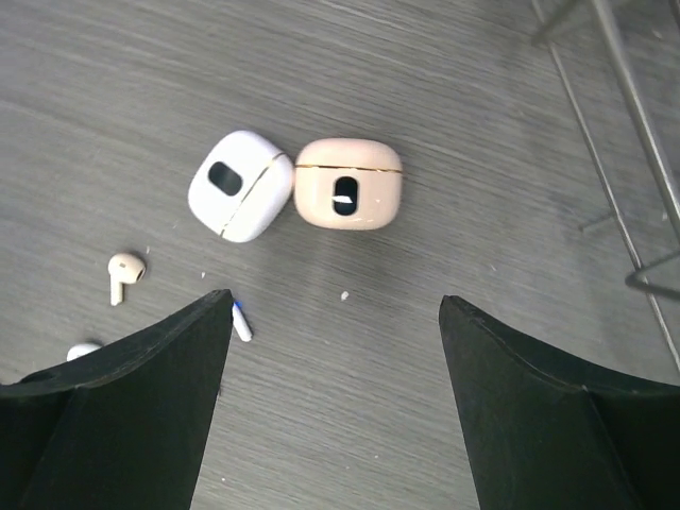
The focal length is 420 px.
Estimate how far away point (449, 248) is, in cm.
22.3
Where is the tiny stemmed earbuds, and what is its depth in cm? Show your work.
Pixel: (124, 273)
Edge pixels: (107, 266), (129, 284)
Apparent size = sqrt((129 - 107)^2 + (284 - 266)^2) = 28 px
True size: about 1.5 cm
Depth = focal length * true size / apparent size = 420 * 1.5 / 28 = 22.5 cm
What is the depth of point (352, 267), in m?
0.228
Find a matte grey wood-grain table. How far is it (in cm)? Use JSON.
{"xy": [128, 96], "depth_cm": 22.4}
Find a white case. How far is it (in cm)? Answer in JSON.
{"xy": [240, 185], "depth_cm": 20.2}
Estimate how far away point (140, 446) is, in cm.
8.4
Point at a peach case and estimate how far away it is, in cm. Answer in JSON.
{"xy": [349, 183], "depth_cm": 19.9}
